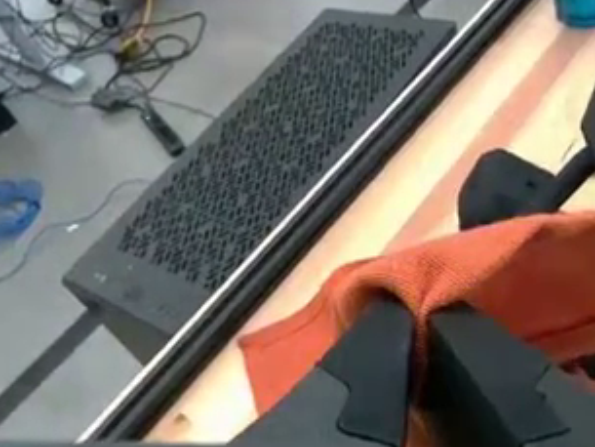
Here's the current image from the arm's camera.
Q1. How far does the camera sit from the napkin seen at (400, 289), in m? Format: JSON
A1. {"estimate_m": 0.10}

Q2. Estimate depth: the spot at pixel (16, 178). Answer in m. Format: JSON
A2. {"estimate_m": 2.10}

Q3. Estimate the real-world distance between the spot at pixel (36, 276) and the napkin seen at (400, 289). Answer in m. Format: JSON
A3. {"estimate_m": 1.80}

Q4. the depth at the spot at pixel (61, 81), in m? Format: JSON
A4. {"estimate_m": 2.42}

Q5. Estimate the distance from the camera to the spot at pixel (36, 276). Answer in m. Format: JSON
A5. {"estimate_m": 1.75}

